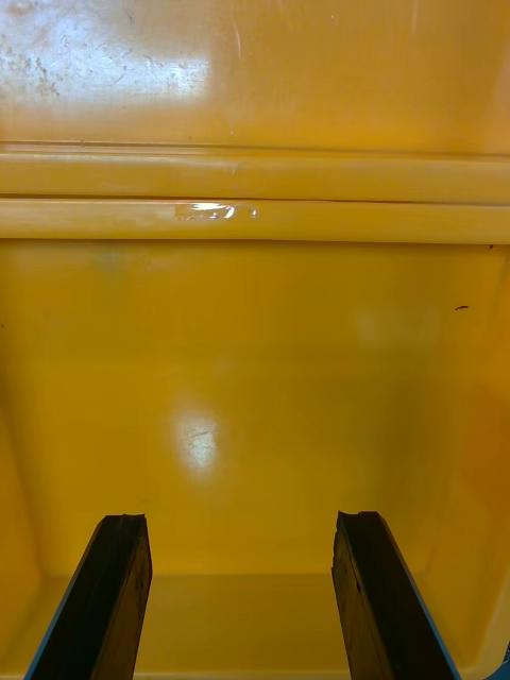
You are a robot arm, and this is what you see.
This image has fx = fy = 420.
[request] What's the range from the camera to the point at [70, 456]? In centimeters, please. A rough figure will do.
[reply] 28
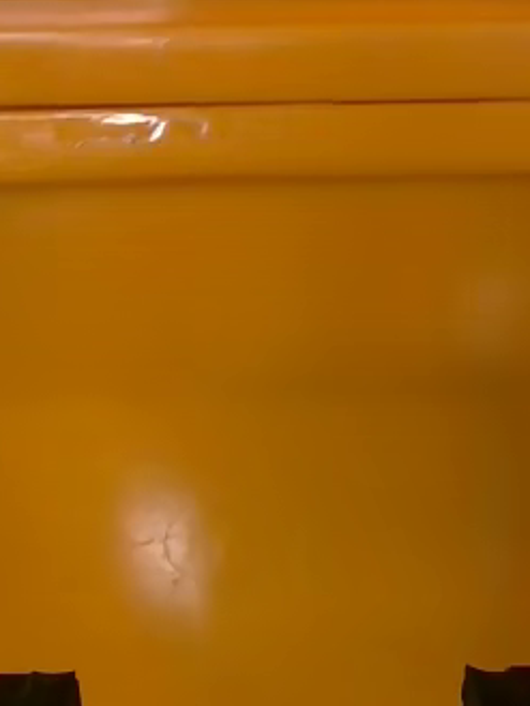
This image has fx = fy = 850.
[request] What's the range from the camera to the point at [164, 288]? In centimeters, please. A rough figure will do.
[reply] 25
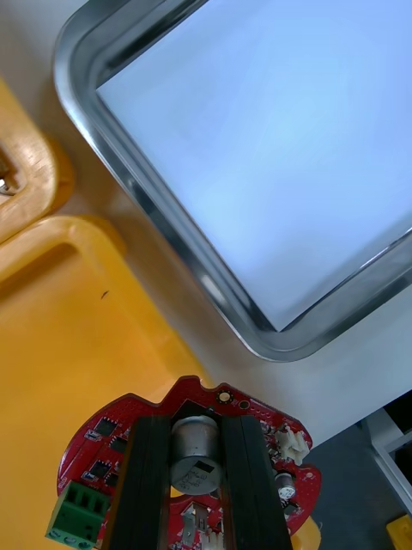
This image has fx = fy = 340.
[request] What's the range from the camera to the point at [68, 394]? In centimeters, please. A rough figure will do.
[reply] 26
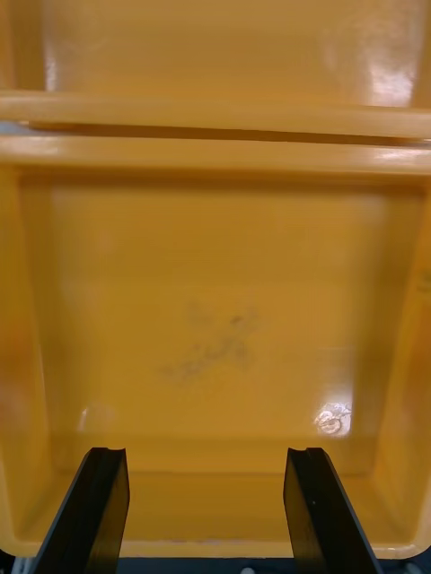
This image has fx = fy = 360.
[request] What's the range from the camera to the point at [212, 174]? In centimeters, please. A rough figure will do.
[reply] 25
